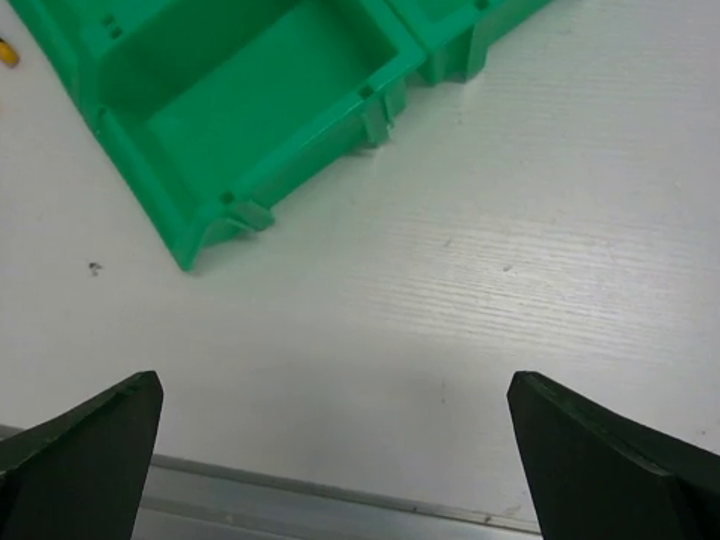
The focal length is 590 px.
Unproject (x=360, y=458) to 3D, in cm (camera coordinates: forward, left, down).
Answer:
(35.8, 0.0, 11.6)

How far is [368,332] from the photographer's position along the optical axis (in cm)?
36.4

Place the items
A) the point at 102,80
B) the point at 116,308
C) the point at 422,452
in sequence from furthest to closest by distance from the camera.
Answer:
1. the point at 116,308
2. the point at 422,452
3. the point at 102,80

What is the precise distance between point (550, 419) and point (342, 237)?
0.851 feet

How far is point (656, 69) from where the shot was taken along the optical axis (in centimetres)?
35.7

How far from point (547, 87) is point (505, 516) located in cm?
25.9

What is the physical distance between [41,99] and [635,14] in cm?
39.0

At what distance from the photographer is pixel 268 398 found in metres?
0.368

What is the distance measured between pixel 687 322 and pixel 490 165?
14.7 centimetres

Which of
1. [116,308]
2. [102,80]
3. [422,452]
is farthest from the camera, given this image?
[116,308]

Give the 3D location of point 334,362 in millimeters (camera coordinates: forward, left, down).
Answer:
(365, 16, 58)

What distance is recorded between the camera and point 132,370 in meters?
0.380

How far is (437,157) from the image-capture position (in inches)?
14.47

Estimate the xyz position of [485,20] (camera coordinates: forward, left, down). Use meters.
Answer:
(0.300, -0.063, -0.125)

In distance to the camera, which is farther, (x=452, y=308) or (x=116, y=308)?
(x=116, y=308)

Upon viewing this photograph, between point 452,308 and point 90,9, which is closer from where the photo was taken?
point 452,308

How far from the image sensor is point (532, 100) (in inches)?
14.33

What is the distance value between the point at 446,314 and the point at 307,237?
0.326ft

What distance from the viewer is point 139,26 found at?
31.1 centimetres

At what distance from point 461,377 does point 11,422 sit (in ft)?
1.006

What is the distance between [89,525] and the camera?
10.4 cm

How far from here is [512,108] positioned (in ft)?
1.197

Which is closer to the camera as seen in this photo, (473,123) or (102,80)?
(102,80)
